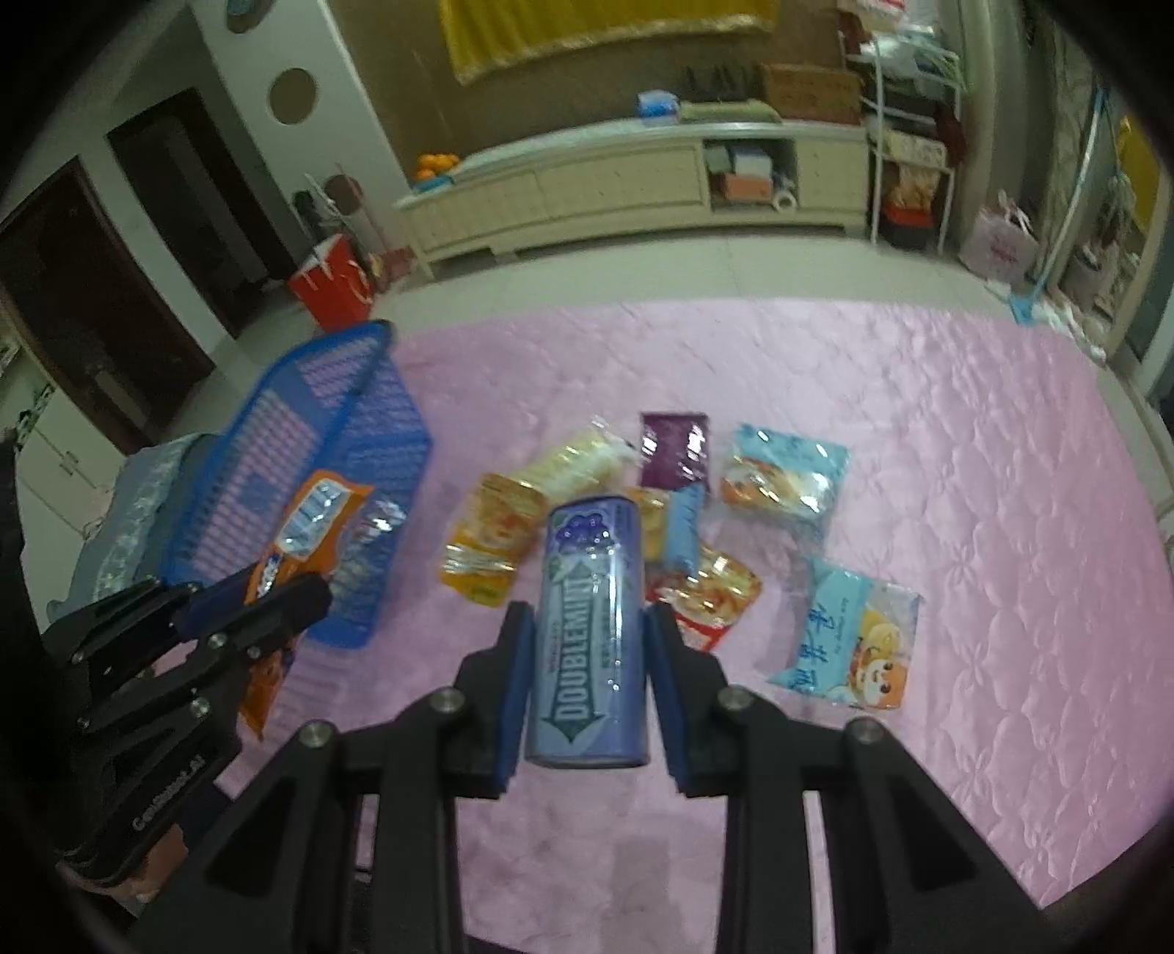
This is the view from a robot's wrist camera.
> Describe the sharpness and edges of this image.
Slightly blurry, with dark corners.
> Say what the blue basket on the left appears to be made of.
It appears to be made of plastic.
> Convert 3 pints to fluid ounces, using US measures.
48 fluid ounces
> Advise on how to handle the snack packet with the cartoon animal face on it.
Grip it gently by an edge so the contents don't get crushed and the packet doesn't tear.
> Would a 5.3 centimeters slot accommodate the purple Doublemint gum canister seen at (590, 632) widthwise?
Yes.
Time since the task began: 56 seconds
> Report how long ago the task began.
The task began 56 seconds ago.
